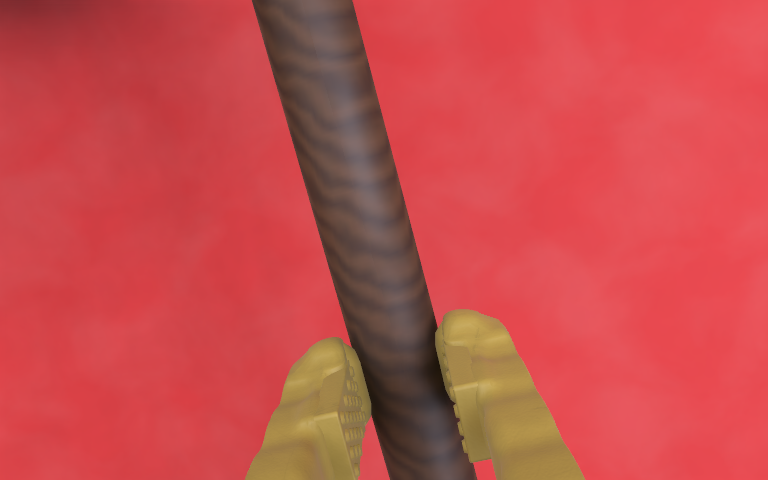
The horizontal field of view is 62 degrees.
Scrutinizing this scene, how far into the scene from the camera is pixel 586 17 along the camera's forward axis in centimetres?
27.3

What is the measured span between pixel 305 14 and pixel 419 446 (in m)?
0.11

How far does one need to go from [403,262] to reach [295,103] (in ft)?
0.15

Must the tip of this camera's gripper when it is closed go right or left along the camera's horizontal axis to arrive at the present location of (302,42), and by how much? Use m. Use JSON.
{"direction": "left", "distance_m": 0.024}

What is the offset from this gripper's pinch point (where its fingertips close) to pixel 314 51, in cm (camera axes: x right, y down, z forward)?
(-2.1, -7.9, -2.2)

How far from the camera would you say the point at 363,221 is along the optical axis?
15.5 cm

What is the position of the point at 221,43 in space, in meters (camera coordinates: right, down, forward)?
(-0.071, -0.086, 0.279)

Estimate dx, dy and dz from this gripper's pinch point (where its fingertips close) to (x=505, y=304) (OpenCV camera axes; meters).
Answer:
(0.052, -0.005, 0.127)

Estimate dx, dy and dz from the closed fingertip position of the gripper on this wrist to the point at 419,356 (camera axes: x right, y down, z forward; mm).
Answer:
(4, -5, -7)

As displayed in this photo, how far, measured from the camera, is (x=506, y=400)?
0.12 meters

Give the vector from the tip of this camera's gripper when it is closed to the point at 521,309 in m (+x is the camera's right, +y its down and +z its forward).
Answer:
(0.059, -0.003, 0.128)

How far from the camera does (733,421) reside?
30.5cm

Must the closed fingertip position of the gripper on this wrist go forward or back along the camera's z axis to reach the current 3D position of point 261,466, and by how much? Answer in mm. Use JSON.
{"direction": "back", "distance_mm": 49}

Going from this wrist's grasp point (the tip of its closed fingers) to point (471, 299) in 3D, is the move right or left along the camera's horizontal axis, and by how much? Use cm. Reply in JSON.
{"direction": "right", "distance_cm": 3.6}

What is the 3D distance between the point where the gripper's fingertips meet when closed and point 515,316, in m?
0.14

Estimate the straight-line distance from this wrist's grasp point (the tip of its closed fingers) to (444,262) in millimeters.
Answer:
129

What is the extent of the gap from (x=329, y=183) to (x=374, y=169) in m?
0.01

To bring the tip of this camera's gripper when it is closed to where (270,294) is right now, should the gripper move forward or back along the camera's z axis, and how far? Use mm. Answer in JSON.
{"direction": "forward", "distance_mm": 129}

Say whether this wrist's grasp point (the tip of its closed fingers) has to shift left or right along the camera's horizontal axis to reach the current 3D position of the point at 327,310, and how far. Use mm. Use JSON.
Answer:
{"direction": "left", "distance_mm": 32}

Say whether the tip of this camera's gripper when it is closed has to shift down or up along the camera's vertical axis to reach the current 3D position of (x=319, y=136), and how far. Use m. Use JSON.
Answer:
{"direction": "up", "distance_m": 0.060}
